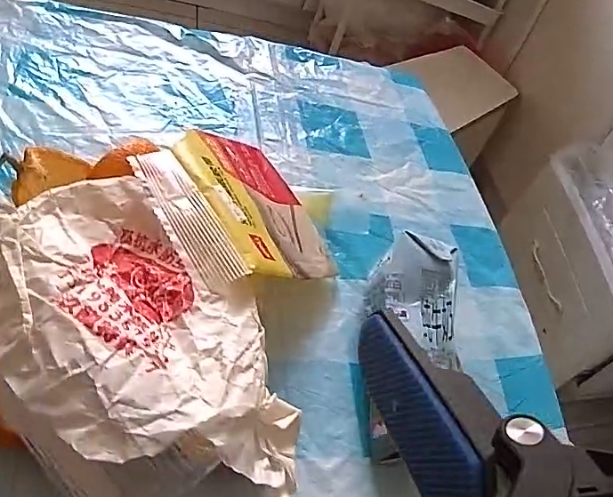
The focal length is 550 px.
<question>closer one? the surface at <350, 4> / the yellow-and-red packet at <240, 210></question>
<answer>the yellow-and-red packet at <240, 210></answer>
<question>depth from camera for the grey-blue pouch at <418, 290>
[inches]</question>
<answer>roughly 11.9 inches</answer>
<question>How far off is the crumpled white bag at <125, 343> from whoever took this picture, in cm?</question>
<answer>roughly 18.0 centimetres</answer>
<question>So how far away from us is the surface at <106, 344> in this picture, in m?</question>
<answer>roughly 0.175 metres</answer>
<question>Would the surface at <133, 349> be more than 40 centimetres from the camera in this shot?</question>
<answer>no</answer>
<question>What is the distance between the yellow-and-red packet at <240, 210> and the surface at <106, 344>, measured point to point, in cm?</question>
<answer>roughly 10.9 centimetres</answer>
